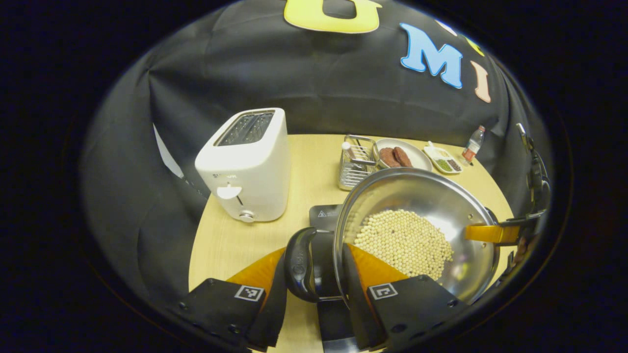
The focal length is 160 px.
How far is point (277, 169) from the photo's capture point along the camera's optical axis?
0.252m

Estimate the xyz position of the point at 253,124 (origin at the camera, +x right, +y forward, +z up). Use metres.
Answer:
(-0.126, 0.295, 0.130)

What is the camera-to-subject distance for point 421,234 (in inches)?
7.62

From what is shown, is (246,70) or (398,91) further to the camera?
(398,91)

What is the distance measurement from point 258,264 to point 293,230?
20.9 cm

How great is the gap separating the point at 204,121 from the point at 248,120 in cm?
32.3

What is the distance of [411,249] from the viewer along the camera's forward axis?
0.173 metres

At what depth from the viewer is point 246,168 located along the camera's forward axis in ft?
0.633

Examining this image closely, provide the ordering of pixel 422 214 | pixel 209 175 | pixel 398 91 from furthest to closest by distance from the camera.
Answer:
pixel 398 91, pixel 422 214, pixel 209 175

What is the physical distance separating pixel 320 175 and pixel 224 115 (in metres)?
0.427

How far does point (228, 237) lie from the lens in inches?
11.01

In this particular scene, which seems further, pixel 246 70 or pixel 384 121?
pixel 384 121

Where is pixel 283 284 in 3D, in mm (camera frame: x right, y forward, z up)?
(-20, 79, -78)

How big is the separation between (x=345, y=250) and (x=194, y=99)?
65.9 centimetres

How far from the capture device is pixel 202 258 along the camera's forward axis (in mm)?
232

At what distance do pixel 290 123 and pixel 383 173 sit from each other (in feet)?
1.432

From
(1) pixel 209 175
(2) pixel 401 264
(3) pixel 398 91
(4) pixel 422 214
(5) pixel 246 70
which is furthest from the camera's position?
(3) pixel 398 91

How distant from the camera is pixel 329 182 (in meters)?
0.402

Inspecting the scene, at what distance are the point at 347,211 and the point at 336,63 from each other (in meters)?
0.498

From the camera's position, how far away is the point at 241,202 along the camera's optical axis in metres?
0.247

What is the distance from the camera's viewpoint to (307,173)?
0.423 m

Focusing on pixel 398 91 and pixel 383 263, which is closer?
pixel 383 263

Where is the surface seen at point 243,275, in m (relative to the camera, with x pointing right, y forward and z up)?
(-0.048, 0.080, -0.076)
